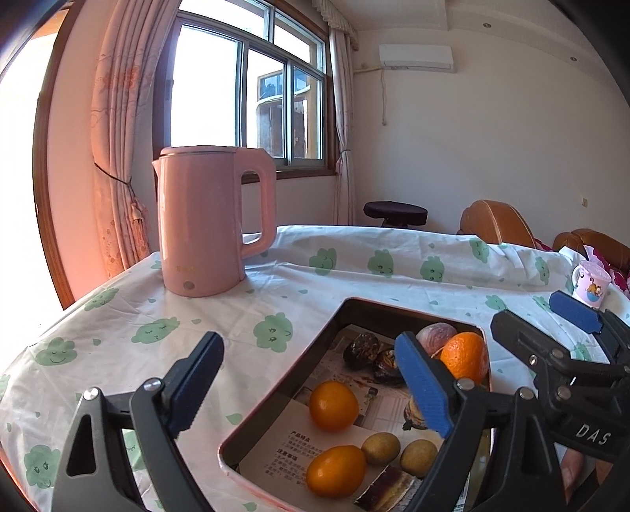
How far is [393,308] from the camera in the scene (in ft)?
0.745

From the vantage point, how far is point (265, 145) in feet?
5.041

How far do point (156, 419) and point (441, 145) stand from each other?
2.639 meters

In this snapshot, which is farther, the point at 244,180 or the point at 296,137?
the point at 296,137

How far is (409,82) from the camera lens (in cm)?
177.4

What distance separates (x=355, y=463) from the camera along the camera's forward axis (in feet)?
0.342

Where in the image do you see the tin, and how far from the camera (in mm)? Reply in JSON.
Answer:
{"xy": [284, 388], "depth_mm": 155}

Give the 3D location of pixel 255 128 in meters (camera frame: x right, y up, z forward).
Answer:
(-0.356, 0.949, 1.392)

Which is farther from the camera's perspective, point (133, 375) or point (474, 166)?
point (474, 166)

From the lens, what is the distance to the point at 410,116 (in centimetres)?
193.6

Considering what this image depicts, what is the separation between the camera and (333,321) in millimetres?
216

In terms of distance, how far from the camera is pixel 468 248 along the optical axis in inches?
14.93

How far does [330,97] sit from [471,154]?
1.503 m

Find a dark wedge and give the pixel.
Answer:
(388, 492)

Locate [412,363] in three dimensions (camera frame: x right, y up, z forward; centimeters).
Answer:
(4.3, -3.8, 8.6)

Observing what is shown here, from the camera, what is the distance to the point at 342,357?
0.732ft

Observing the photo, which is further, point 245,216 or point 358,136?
point 358,136

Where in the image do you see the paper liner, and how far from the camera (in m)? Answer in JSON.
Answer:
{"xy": [291, 443], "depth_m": 0.139}

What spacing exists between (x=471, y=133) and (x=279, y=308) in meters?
2.565

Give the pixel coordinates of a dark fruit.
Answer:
(414,412)

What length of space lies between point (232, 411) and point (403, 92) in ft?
9.135
